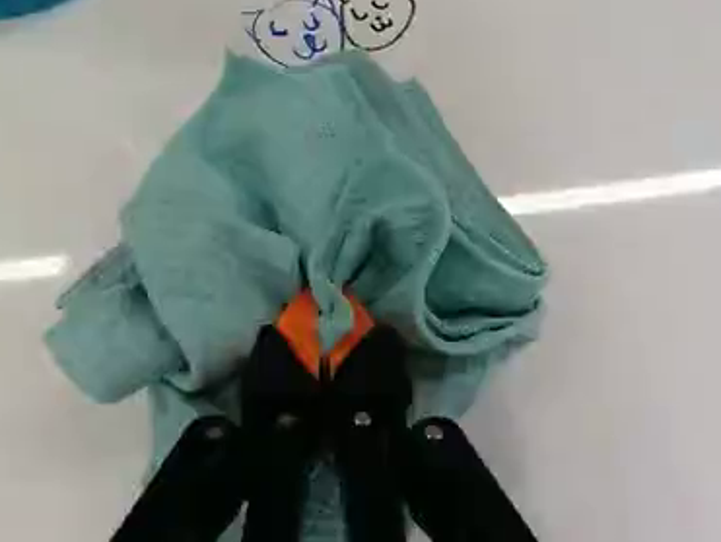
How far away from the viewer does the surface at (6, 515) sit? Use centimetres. ~18.0 centimetres.
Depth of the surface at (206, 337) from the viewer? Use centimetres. ~14.1 centimetres.
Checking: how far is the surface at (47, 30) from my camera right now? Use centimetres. ~26.2 centimetres.
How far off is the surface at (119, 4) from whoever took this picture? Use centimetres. ~27.2 centimetres.
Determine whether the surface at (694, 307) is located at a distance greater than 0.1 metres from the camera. Yes.
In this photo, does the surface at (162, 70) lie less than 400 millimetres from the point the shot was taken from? Yes.
